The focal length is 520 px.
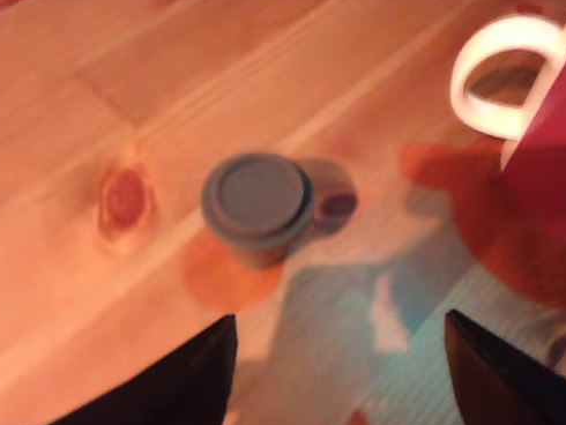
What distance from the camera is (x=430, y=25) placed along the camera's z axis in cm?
25.9

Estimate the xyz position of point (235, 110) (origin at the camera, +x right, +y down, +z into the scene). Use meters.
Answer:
(-0.021, -0.045, 0.230)

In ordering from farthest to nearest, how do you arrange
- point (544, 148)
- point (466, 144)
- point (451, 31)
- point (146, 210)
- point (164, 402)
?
point (451, 31) > point (466, 144) > point (146, 210) > point (544, 148) > point (164, 402)

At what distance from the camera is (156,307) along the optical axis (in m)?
0.189

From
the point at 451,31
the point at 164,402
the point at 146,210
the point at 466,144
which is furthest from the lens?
the point at 451,31

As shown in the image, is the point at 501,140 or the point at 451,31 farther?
the point at 451,31

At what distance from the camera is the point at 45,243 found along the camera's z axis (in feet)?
0.651

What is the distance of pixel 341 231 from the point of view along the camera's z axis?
0.205 m

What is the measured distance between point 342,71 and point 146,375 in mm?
182

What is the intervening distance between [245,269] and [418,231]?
0.071 meters

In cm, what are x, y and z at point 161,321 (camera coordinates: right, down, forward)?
(-4.3, 3.8, 18.7)

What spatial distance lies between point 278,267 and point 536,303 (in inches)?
3.91

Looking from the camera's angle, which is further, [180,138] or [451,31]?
[451,31]

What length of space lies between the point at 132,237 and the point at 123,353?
0.043 m

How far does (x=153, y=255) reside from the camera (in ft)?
0.649

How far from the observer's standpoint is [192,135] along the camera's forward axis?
22.3cm

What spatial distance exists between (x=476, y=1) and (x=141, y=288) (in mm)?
219

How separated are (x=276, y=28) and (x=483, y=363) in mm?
200

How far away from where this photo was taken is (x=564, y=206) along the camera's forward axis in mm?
190

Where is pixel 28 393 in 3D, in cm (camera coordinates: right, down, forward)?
(-8.2, 5.8, 17.5)

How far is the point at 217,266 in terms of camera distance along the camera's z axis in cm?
19.7

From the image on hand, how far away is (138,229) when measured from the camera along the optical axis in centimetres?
20.3

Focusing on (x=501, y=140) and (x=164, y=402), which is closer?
(x=164, y=402)
